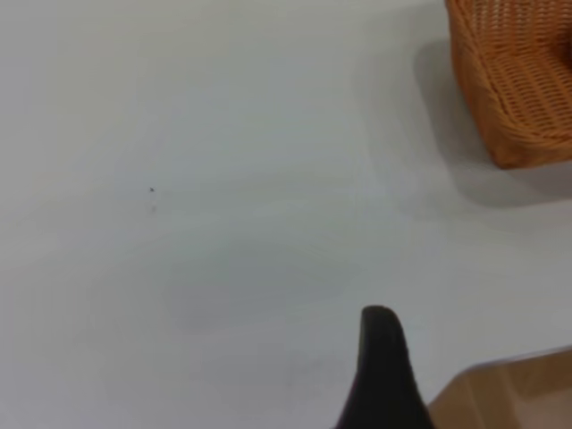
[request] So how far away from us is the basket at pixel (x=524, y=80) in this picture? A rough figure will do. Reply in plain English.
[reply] Estimated at 54 centimeters.
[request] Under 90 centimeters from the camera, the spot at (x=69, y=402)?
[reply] yes
